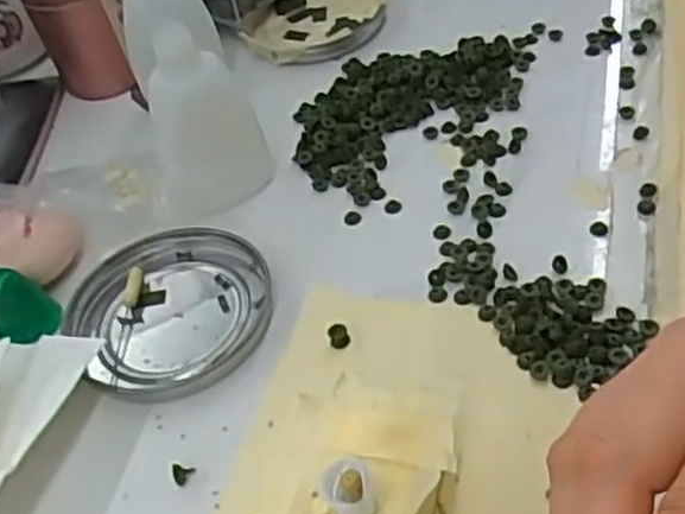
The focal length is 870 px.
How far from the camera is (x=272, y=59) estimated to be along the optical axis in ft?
1.484

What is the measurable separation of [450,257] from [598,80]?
0.127 m

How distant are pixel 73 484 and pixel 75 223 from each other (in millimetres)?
109

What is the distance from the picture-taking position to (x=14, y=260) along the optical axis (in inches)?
14.39

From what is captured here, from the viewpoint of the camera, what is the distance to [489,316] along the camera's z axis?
321 millimetres

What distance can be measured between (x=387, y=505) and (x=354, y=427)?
0.028 metres

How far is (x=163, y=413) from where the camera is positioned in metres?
0.319

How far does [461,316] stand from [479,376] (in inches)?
1.14

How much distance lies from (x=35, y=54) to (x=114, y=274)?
0.171 metres

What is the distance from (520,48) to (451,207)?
11.6cm

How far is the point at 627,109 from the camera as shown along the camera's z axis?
38.2 centimetres

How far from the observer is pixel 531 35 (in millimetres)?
432

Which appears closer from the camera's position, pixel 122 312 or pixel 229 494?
pixel 229 494

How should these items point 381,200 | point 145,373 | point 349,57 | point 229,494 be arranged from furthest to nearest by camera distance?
point 349,57
point 381,200
point 145,373
point 229,494

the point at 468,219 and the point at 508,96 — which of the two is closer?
the point at 468,219

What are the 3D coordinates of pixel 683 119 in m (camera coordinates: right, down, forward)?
(0.146, -0.059, 0.359)

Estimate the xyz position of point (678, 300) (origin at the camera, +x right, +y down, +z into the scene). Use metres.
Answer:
(0.124, 0.016, 0.310)

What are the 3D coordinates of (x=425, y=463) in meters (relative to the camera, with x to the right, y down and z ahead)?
(0.024, 0.059, 0.248)

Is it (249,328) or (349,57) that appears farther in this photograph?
(349,57)

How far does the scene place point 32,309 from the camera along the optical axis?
0.355 m

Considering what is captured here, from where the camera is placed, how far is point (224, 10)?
46.2 centimetres

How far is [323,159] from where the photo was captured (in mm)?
394

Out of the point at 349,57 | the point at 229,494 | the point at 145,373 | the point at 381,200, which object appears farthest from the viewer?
the point at 349,57
